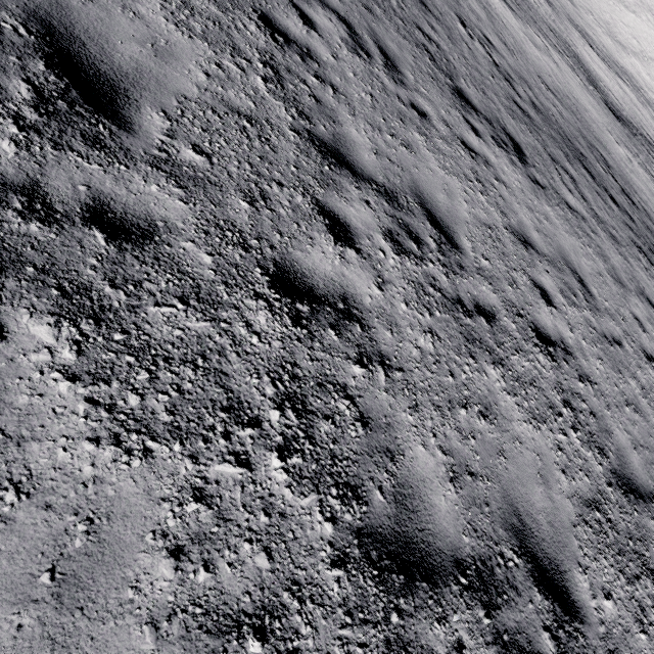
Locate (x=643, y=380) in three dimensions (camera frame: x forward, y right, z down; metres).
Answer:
(6.23, 6.02, 1.02)

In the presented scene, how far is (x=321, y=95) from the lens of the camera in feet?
14.4

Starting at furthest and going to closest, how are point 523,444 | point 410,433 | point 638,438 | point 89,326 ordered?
point 638,438
point 523,444
point 410,433
point 89,326

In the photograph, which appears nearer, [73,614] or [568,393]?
[73,614]

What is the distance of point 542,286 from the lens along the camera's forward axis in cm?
560

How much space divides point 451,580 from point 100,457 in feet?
8.44

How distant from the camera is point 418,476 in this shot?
8.88 feet

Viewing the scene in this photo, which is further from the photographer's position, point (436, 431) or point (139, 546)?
point (436, 431)

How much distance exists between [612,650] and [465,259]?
4.34 meters

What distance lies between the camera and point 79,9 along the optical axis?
9.20 feet

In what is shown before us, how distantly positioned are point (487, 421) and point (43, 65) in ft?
16.1

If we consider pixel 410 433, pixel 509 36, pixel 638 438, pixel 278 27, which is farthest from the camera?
pixel 509 36

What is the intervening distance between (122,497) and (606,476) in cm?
540

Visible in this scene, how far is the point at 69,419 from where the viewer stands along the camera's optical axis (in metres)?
1.68

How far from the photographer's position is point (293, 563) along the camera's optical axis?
6.42 feet

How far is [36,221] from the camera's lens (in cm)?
197

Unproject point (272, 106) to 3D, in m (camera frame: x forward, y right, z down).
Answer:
(3.71, -0.62, -2.50)

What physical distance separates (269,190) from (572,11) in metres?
68.5

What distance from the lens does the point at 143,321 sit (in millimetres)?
2062

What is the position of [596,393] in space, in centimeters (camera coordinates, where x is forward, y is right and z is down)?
(502, 413, 103)

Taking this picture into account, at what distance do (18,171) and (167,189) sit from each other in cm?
85

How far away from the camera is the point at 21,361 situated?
5.49 feet

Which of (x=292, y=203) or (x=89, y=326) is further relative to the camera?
(x=292, y=203)
